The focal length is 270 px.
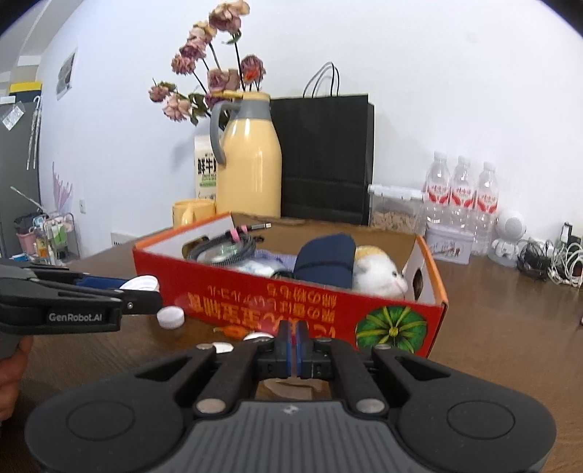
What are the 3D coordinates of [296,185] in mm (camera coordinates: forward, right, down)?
(611, 10, -178)

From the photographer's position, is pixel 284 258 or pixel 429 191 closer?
pixel 284 258

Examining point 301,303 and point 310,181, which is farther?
point 310,181

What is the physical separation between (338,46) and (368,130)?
292mm

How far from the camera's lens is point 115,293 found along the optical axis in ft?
0.425

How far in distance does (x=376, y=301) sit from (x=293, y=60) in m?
0.714

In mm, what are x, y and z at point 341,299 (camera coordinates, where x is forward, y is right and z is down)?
(207, 38, 28)

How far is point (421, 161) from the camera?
569 millimetres

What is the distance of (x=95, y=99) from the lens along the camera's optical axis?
98.2 cm

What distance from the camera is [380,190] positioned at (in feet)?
1.670

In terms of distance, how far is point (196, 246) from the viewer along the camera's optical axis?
349mm

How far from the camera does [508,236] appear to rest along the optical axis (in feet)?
1.572

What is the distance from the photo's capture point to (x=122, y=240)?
115.0 centimetres

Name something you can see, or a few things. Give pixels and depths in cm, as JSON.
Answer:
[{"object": "red box", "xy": [254, 295], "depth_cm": 23.3}, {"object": "plush toy", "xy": [375, 273], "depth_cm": 26.7}, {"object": "orange scrap", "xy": [233, 330], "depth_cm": 25.2}]

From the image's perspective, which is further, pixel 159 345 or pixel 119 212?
pixel 119 212

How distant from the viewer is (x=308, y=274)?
0.270 meters

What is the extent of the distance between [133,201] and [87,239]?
26.93 inches

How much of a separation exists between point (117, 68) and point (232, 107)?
3.484 ft
